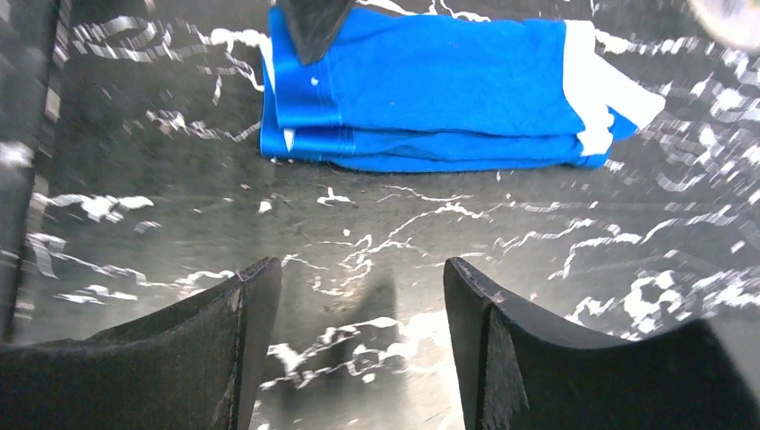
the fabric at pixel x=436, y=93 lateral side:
right
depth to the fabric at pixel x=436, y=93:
205mm
